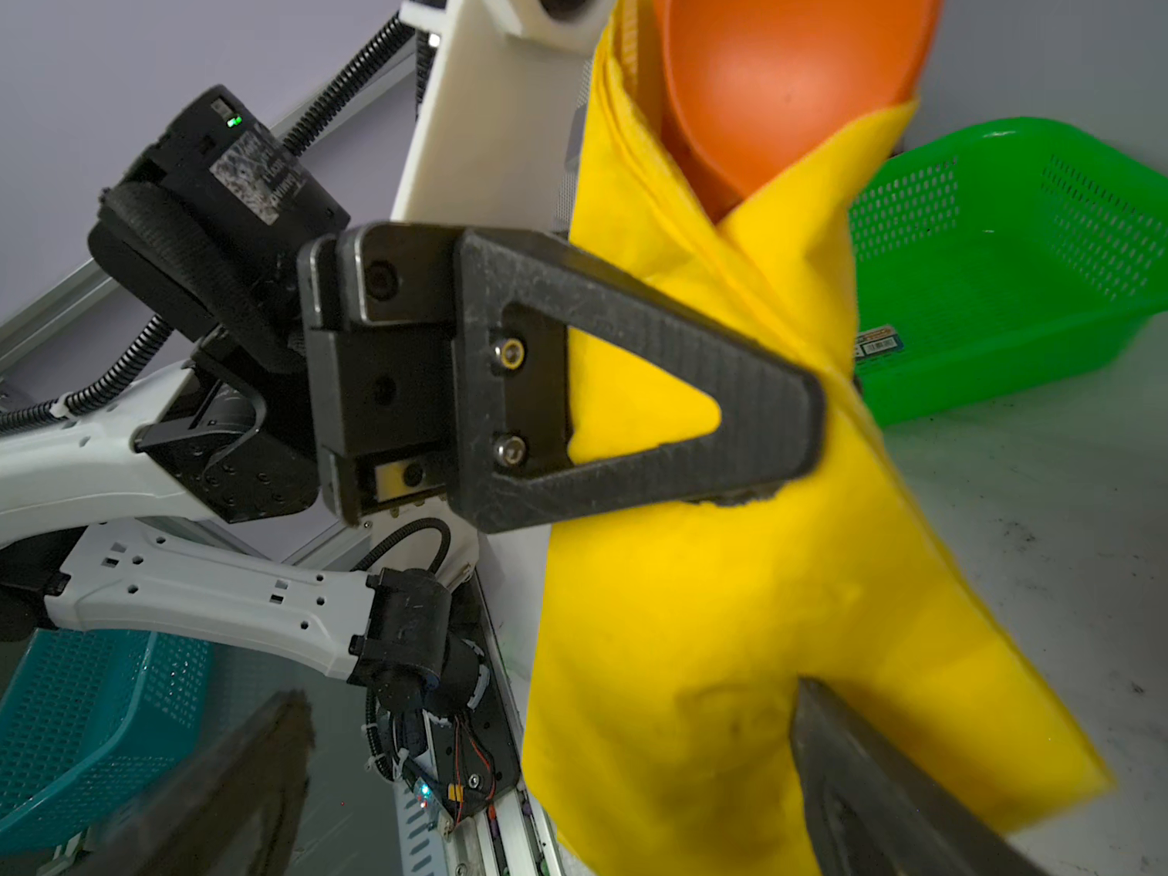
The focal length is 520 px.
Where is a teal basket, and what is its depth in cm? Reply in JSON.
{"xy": [96, 723], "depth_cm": 68.3}
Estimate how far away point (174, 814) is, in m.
0.065
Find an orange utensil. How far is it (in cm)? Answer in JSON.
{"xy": [794, 48], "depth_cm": 7.8}
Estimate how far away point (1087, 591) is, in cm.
33.3
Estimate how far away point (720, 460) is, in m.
0.086
